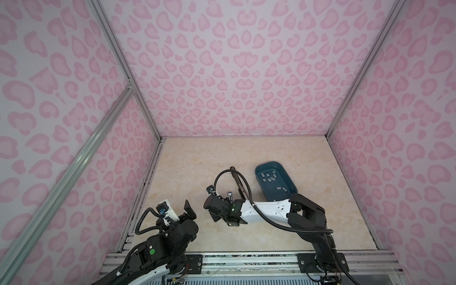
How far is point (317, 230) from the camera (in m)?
0.48
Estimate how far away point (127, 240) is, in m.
0.83
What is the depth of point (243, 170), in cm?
105.3
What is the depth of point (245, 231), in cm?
83.6
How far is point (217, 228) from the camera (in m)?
0.85
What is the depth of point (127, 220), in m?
0.92
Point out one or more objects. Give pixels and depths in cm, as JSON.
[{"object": "aluminium base rail", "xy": [213, 263], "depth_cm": 76.1}]
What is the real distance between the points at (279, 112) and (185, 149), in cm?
65.6
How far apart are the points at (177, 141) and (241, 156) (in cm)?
45.8
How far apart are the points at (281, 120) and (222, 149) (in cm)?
43.0
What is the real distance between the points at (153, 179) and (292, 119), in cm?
94.2
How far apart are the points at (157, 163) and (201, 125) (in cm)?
37.2
